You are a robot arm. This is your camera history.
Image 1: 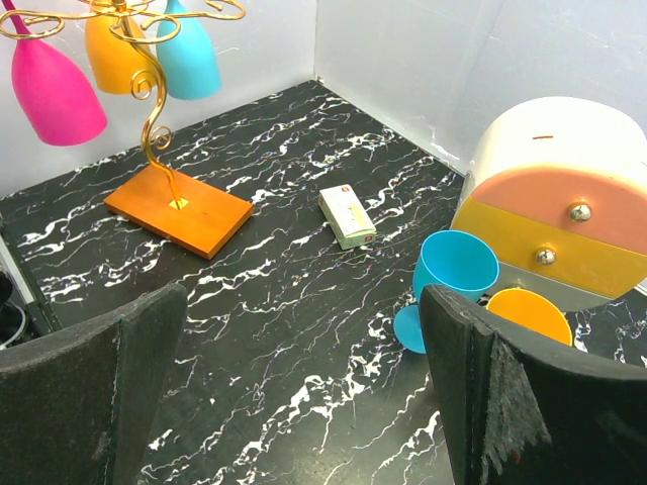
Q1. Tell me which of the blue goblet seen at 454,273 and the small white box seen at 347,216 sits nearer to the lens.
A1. Looks like the blue goblet.

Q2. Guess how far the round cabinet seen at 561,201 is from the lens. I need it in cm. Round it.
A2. Maybe 43 cm.

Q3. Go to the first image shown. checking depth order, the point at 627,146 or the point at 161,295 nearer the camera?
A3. The nearer one is the point at 161,295.

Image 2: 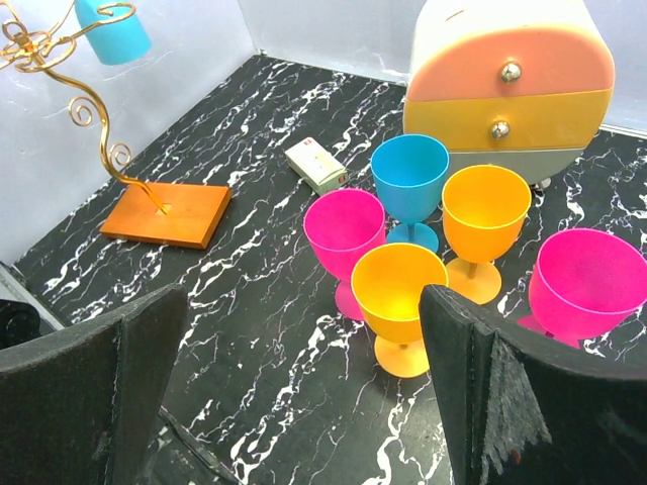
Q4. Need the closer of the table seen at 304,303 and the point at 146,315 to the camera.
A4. Should be the point at 146,315.

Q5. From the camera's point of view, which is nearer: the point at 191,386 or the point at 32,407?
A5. Pretty sure it's the point at 32,407.

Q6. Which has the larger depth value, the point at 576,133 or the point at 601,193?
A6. The point at 601,193 is deeper.

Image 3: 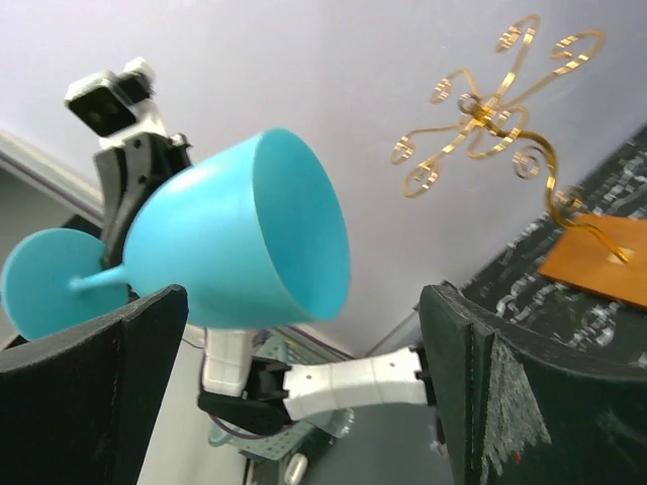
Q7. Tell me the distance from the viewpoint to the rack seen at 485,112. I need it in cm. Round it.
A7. Roughly 44 cm from the viewpoint.

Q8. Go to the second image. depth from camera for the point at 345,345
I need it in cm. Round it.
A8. I'd estimate 50 cm.

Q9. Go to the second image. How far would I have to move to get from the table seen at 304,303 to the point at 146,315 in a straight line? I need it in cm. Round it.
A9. Roughly 44 cm.

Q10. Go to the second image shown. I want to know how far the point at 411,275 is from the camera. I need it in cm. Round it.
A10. Estimated at 40 cm.

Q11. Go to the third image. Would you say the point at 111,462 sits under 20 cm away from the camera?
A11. Yes

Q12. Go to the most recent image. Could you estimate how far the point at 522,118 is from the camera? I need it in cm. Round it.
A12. 69 cm from the camera.

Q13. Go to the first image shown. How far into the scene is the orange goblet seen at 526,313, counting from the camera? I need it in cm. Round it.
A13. 42 cm.

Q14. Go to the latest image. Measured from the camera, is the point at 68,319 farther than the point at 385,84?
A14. No

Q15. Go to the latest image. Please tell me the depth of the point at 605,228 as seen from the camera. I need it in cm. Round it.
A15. It's 58 cm away.

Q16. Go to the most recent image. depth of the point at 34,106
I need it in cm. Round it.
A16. Close to 68 cm.

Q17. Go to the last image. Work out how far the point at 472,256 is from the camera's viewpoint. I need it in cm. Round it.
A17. About 81 cm.

